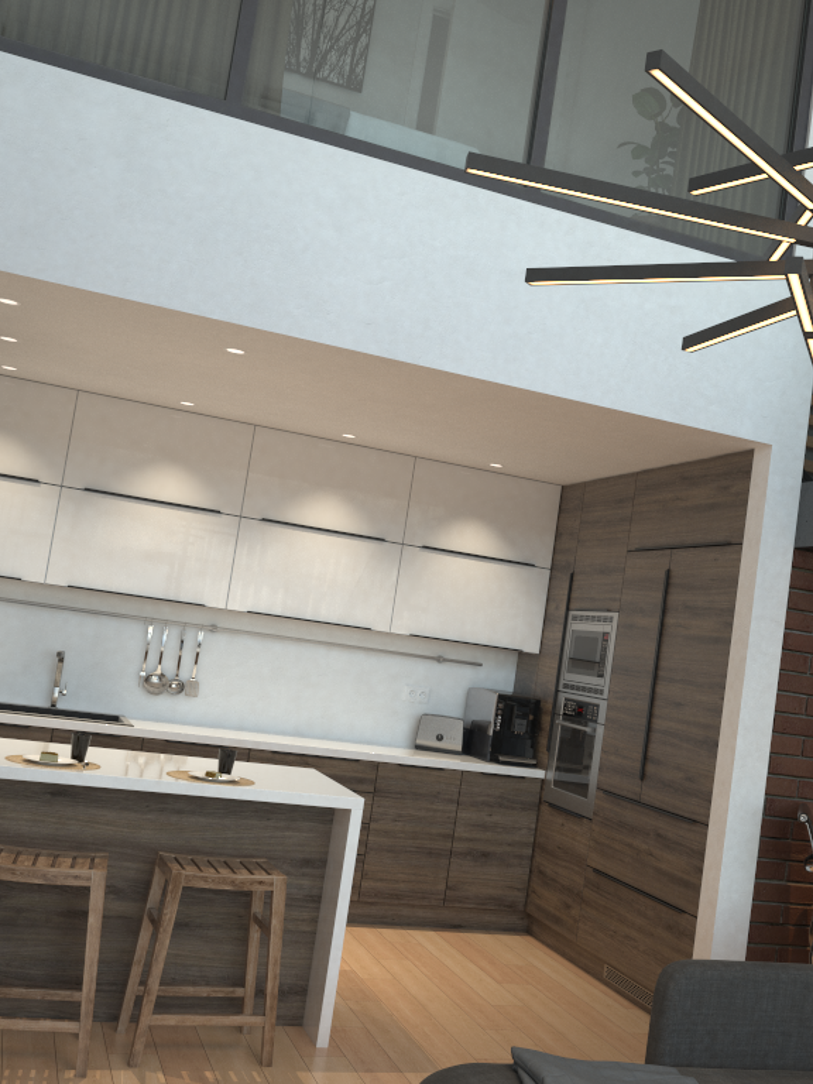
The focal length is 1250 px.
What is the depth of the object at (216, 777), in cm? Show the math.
Opposite edges: (187, 774), (239, 780)
Actual span ~ 17.9 cm
Span in the image = sqrt((239 - 187)**2 + (780 - 774)**2) = 52 px
Distance from the camera = focal length * actual span / span in the image = 1250 * 17.9 / 52 = 430.3 cm
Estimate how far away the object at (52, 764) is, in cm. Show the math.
Opposite edges: (5, 756), (99, 766)
Actual span ~ 31.6 cm
Span in the image = sqrt((99 - 5)**2 + (766 - 756)**2) = 95 px
Distance from the camera = focal length * actual span / span in the image = 1250 * 31.6 / 95 = 415.8 cm
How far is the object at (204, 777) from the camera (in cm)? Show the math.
Opposite edges: (166, 772), (253, 783)
Actual span ~ 30.5 cm
Span in the image = sqrt((253 - 166)**2 + (783 - 772)**2) = 88 px
Distance from the camera = focal length * actual span / span in the image = 1250 * 30.5 / 88 = 433.2 cm
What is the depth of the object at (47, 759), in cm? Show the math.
Opposite edges: (23, 755), (79, 764)
Actual span ~ 18.9 cm
Span in the image = sqrt((79 - 23)**2 + (764 - 755)**2) = 57 px
Distance from the camera = focal length * actual span / span in the image = 1250 * 18.9 / 57 = 414.5 cm
